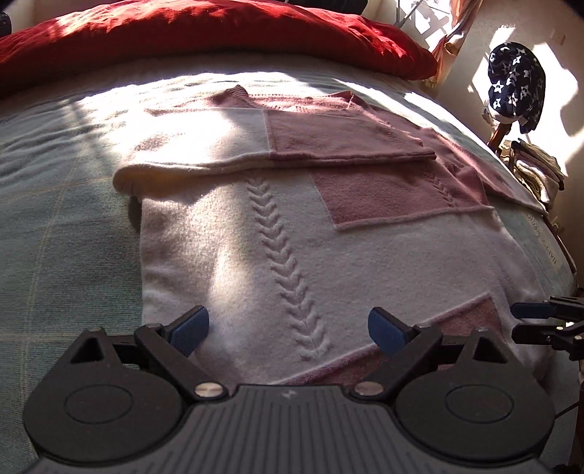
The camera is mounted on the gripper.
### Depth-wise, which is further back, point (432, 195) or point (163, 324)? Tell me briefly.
Of point (432, 195) and point (163, 324), the more distant from the viewpoint is point (432, 195).

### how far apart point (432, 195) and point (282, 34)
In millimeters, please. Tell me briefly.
The actual distance between point (432, 195) and point (282, 34) is close to 552 millimeters.

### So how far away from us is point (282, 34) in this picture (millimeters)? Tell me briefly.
Along the camera's viewing axis, point (282, 34) is 522 millimeters out.

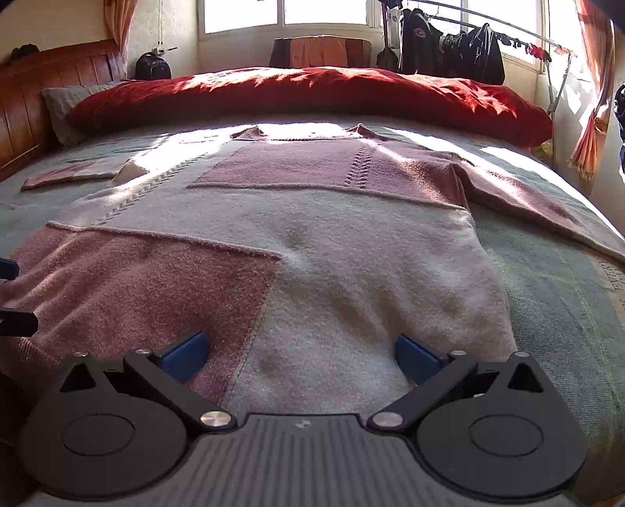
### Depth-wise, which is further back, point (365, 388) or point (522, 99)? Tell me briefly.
Of point (365, 388) and point (522, 99), the more distant from the viewpoint is point (522, 99).

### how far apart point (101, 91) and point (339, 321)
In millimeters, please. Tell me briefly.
The actual distance between point (101, 91) and point (339, 321) is close to 1530 millimeters.

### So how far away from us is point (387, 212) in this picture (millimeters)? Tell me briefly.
Along the camera's viewing axis, point (387, 212) is 226 millimeters out.

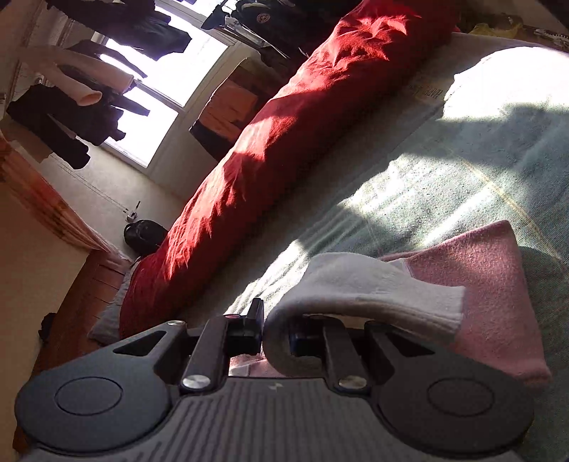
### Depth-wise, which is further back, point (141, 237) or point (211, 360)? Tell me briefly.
Of point (141, 237) and point (211, 360), the more distant from the viewpoint is point (141, 237).

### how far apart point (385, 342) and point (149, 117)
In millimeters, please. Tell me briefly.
The actual distance between point (385, 342) and point (149, 117) is close to 2694 millimeters.

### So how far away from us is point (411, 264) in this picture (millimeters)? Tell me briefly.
Along the camera's viewing axis, point (411, 264) is 248 millimeters out.

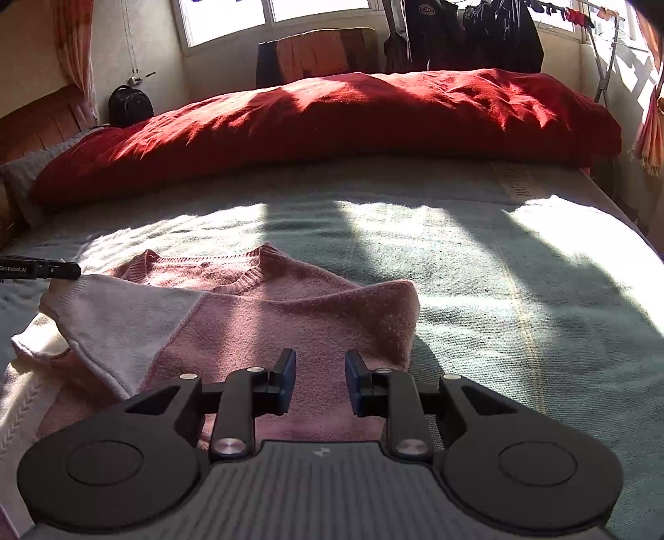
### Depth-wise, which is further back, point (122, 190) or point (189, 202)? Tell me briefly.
Of point (122, 190) and point (189, 202), the more distant from the viewpoint is point (122, 190).

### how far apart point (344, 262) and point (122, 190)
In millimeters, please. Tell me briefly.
The actual distance between point (344, 262) and point (122, 190) is close to 674 millimeters.

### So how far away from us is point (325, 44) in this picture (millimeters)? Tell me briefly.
Along the camera's viewing axis, point (325, 44) is 1234 millimeters out.

